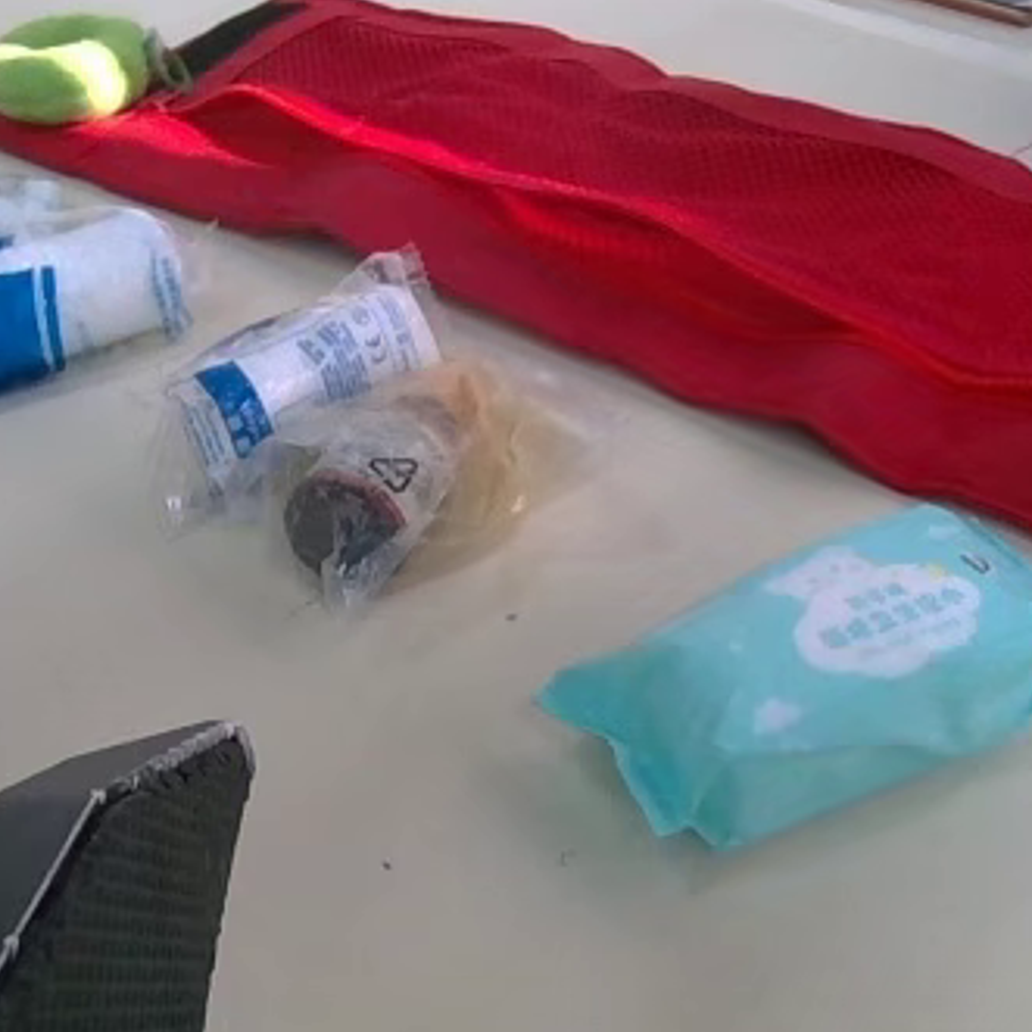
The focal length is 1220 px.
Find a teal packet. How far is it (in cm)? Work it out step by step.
Location: (899, 646)
Edge pixels: (783, 560), (875, 789)
Size in the image = √((875 - 783)² + (789 - 560)²) = 247 px
Real size ≈ 4.8 cm
Distance = focal length × real size / size in the image = 1220 × 4.8 / 247 = 23.7 cm
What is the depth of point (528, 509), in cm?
27.5
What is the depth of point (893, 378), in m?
0.31
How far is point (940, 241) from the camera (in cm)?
36.0
